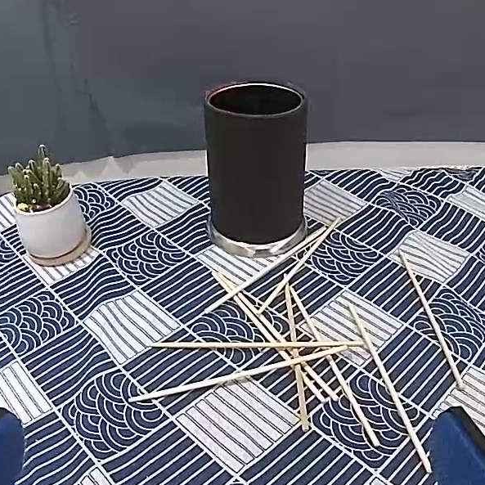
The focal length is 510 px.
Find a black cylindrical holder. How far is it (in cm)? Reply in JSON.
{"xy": [255, 123], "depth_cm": 45.9}
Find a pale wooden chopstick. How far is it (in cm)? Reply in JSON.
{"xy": [364, 334], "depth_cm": 45.3}
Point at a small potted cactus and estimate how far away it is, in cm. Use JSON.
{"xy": [51, 223], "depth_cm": 52.1}
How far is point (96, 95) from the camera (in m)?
0.668
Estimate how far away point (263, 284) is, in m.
0.517
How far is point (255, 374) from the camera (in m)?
0.429
